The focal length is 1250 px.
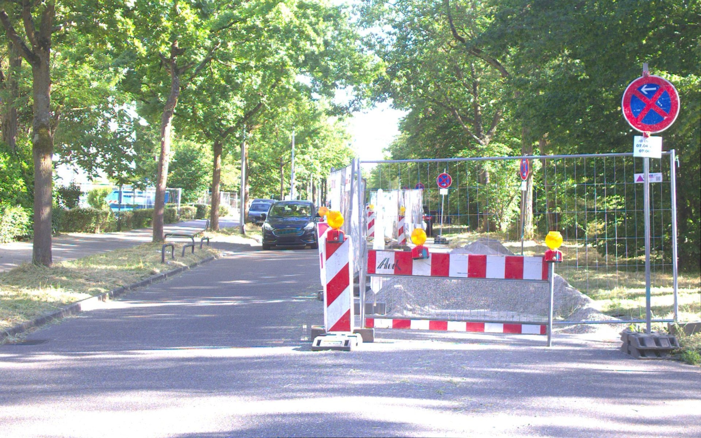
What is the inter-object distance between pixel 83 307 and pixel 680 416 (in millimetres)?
10916

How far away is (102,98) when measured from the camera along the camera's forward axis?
137 ft

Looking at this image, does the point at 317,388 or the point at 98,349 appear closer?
the point at 317,388

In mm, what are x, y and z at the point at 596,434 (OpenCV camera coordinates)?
(1662, 1464, 8368)

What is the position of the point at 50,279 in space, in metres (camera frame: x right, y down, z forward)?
(-5.15, 1.12, 21.66)

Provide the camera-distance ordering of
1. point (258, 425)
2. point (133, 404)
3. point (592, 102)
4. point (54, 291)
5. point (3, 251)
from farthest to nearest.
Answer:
1. point (3, 251)
2. point (592, 102)
3. point (54, 291)
4. point (133, 404)
5. point (258, 425)

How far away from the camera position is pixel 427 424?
346 inches

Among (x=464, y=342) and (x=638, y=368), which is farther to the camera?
(x=464, y=342)

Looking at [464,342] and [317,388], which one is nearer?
[317,388]

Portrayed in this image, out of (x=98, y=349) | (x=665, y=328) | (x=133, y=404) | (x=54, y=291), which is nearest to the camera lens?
(x=133, y=404)

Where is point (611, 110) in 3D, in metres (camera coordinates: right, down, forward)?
(5.72, -2.25, 27.19)

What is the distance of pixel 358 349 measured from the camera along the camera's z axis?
12.9 m

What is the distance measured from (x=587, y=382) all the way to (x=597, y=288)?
32.4 ft

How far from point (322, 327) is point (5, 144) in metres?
25.2

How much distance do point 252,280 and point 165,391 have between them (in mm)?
14660

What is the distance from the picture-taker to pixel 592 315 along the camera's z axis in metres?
16.7

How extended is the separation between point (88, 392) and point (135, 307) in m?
8.88

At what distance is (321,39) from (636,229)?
16.2m

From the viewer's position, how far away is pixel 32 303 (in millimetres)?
17599

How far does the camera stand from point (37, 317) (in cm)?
1618

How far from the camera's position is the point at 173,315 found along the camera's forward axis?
17666mm

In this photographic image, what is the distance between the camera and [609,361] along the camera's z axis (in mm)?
12522

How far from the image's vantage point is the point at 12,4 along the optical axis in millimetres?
22607
